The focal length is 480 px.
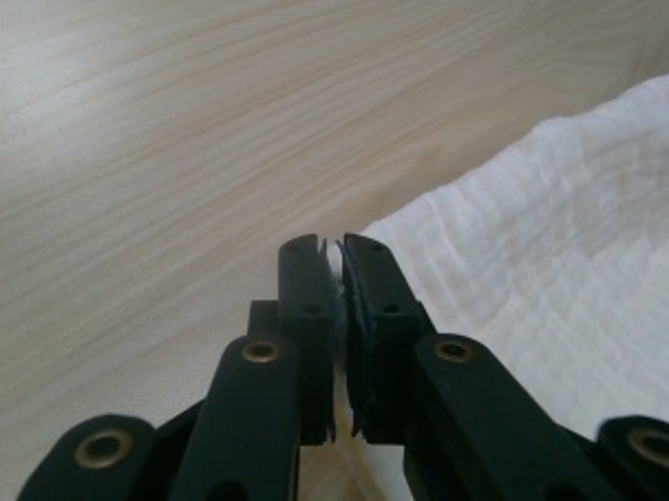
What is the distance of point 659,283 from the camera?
0.538 feet

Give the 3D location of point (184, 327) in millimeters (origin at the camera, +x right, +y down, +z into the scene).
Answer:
(-42, 22, 131)

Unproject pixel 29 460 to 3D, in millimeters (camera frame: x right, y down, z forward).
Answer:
(-70, 48, 103)

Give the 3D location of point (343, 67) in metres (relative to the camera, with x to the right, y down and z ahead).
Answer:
(0.003, -0.085, 0.222)

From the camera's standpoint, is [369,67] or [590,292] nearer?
[590,292]

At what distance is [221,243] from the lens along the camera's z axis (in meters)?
0.149

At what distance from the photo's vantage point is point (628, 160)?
0.567ft

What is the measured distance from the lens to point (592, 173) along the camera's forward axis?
0.540 feet

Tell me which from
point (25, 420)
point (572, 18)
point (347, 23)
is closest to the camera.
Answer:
point (25, 420)

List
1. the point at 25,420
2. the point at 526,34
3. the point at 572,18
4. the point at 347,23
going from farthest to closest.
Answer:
the point at 572,18 > the point at 526,34 > the point at 347,23 > the point at 25,420

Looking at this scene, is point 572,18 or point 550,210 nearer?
point 550,210

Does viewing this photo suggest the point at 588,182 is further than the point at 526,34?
No

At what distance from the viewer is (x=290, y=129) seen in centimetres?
18.9

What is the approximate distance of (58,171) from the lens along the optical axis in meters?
0.149

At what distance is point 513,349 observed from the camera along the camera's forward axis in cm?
13.0

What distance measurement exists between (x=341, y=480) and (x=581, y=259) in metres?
0.103

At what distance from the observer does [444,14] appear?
0.276 m

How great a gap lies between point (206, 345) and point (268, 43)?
0.498 feet

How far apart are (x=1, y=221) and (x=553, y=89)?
0.829 ft

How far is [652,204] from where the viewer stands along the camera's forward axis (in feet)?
0.584

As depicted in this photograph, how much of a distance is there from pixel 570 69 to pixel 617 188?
0.130 metres

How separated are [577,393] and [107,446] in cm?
11.3

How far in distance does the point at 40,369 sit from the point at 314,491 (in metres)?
0.074
